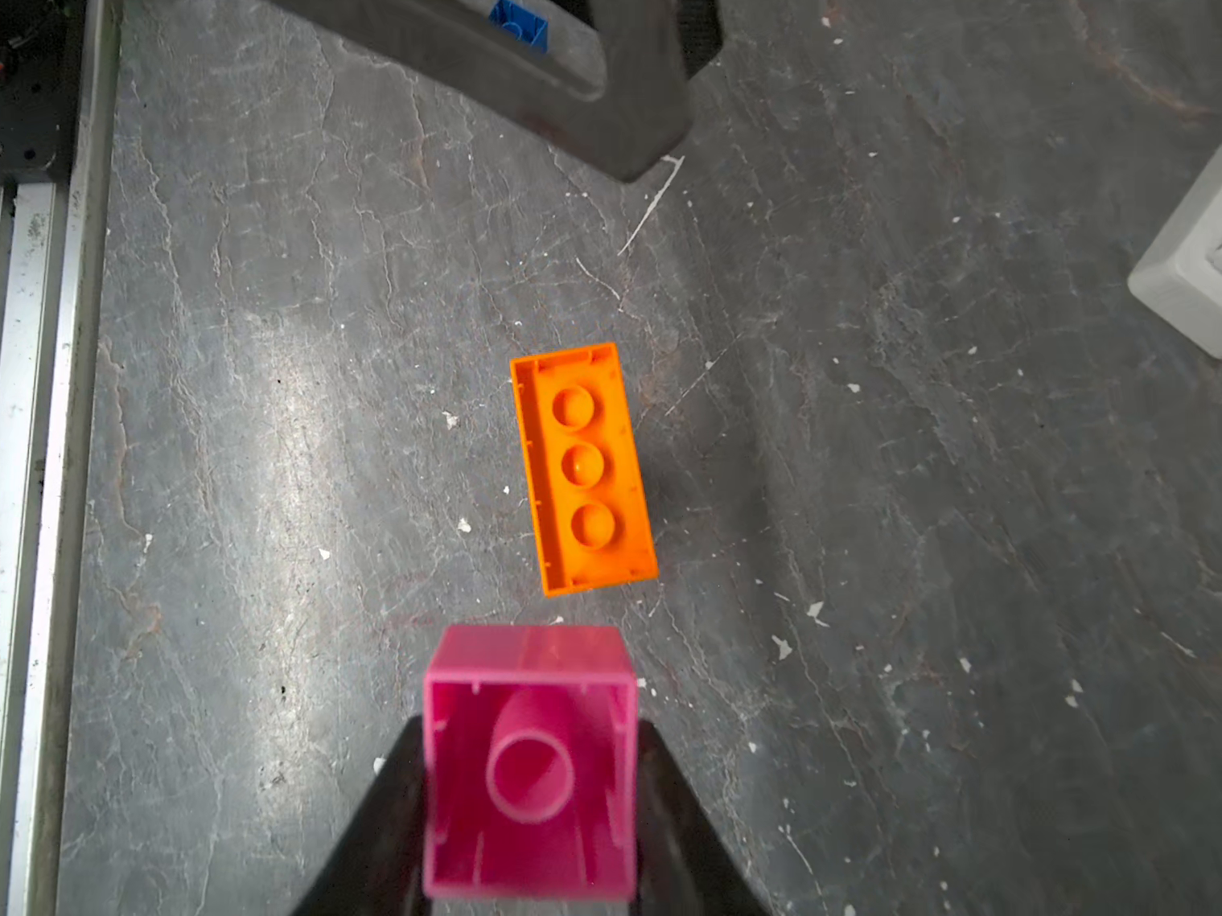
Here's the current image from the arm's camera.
**the orange brick at <569, 391> how wide
In centimetres, please. Tell me briefly.**
Roughly 3.2 cm.

**Which object has the greater depth, the orange brick at <569, 391> or the small square magenta plastic brick at <527, 692>? Tell me briefly.**
The farther one is the orange brick.

